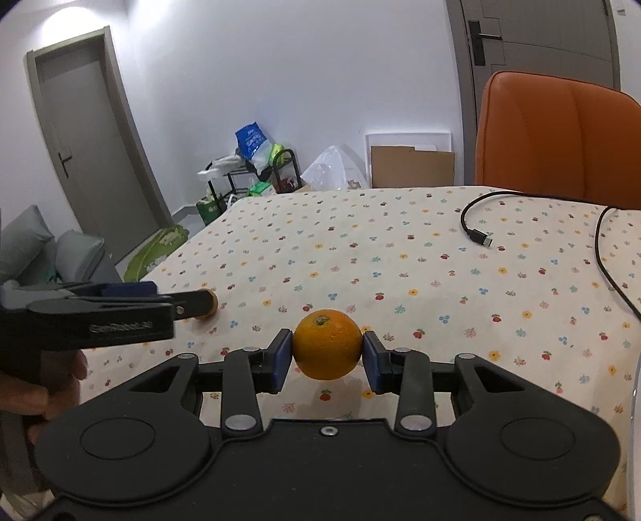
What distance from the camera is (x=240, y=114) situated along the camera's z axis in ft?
5.708

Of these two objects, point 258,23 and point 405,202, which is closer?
point 405,202

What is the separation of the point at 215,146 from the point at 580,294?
2.263m

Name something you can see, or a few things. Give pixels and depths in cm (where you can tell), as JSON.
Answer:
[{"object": "orange", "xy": [327, 345], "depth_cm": 12.4}, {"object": "brownish fruit", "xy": [214, 305]}]

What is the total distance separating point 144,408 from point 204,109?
7.435ft

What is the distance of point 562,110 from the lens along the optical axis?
32.5cm

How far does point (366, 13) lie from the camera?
107.8 centimetres

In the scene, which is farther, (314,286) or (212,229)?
(212,229)

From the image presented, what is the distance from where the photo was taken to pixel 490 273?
8.57 inches

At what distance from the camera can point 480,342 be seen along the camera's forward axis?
0.561 feet

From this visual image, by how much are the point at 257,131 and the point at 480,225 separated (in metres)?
1.709

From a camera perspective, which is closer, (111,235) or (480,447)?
(480,447)

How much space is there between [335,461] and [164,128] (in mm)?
2725

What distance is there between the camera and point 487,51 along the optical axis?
3.175 ft

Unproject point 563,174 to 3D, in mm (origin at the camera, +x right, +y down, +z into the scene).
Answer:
(372, -144, 352)

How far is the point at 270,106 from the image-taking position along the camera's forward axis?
1.623 metres

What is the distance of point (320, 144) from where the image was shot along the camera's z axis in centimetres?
165.4

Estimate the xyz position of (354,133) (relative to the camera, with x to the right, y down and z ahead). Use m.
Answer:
(0.139, -0.725, 1.533)
